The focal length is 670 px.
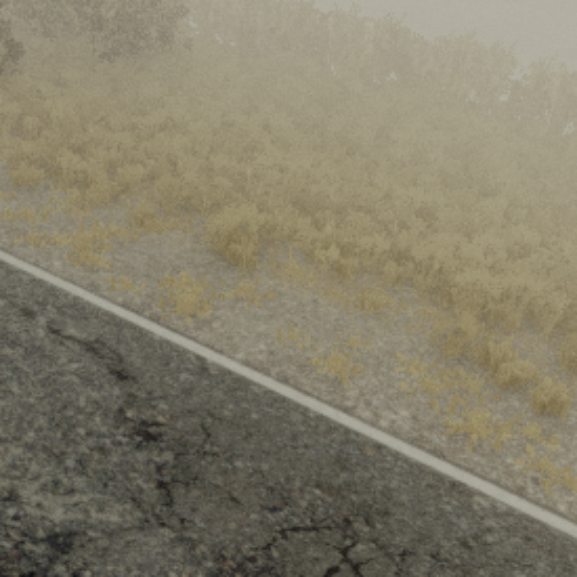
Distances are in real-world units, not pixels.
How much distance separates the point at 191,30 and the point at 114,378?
57.8 ft

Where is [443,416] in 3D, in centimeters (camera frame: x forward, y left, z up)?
(729, -164, -135)

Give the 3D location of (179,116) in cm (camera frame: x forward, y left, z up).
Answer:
(1386, 231, 362)

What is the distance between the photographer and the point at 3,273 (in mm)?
8069

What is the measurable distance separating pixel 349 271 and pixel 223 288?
1760 millimetres

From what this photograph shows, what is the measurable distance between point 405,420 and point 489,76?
13.7 metres

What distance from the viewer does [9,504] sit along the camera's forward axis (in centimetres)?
519

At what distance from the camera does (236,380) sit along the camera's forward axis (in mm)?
7019

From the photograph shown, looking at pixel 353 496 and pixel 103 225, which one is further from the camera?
pixel 103 225

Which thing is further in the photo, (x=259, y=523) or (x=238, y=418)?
(x=238, y=418)

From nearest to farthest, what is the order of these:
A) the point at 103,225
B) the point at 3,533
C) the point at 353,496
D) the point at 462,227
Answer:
the point at 3,533 → the point at 353,496 → the point at 103,225 → the point at 462,227

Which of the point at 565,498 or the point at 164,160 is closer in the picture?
the point at 565,498

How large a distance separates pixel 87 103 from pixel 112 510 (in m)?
9.84

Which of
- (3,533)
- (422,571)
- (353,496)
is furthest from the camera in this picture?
(353,496)

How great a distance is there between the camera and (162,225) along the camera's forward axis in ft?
32.9

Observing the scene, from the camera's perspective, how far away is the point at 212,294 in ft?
28.2

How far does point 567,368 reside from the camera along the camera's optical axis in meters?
8.35

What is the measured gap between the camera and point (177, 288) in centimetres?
861

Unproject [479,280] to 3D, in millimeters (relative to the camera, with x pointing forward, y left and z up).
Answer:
(9194, -2557, 129)

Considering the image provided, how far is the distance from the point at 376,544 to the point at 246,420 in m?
1.69

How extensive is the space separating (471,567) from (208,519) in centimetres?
210

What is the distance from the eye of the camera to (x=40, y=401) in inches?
245

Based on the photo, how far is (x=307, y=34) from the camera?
66.8 feet
